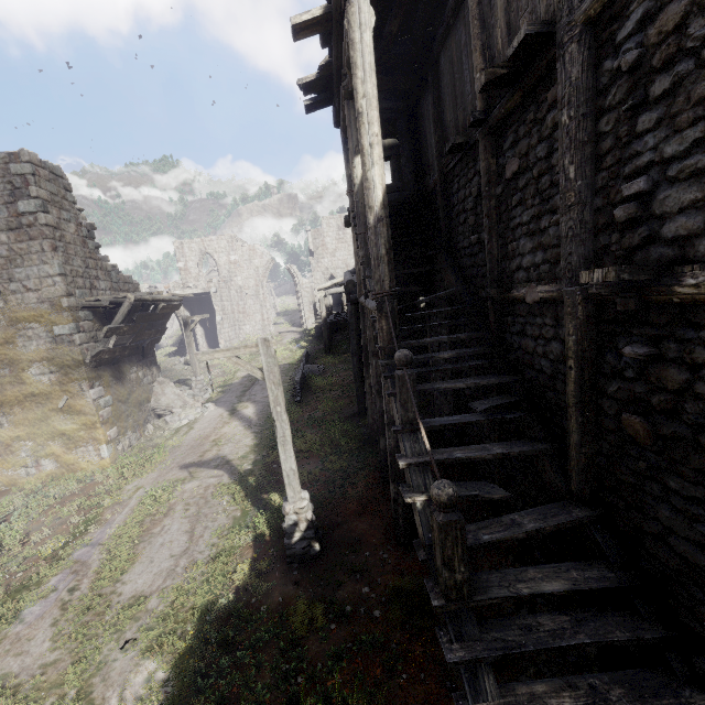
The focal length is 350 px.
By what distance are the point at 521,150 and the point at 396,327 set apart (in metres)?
3.39

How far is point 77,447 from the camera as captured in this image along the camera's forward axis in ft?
43.1

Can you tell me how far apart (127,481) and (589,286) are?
1417 centimetres

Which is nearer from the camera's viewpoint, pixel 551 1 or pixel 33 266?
pixel 551 1

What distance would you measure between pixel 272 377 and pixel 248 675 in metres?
4.76

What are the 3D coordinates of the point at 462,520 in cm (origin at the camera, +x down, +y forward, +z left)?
(175, 367, -114)

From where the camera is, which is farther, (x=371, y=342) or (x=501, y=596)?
(x=371, y=342)

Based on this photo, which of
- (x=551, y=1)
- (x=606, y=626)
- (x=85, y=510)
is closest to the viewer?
(x=606, y=626)

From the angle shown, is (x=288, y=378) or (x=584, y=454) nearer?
(x=584, y=454)

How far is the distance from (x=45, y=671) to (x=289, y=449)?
5.18 metres

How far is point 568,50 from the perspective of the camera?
3.84m

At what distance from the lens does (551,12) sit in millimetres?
4246

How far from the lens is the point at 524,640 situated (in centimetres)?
363

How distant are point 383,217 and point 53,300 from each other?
1256 centimetres

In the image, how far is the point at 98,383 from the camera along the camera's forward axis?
13469 millimetres

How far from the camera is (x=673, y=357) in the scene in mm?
3121

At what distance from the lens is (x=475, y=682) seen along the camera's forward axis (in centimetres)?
349

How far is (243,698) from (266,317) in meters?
33.7

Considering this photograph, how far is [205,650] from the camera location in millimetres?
5898

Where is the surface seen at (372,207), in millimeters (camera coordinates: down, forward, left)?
(-2621, 6379, -369)

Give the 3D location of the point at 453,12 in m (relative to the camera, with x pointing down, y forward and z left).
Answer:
(-6.50, 6.74, -1.93)

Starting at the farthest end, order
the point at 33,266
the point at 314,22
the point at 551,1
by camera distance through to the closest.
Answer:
the point at 33,266 → the point at 314,22 → the point at 551,1

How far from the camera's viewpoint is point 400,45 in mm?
8109
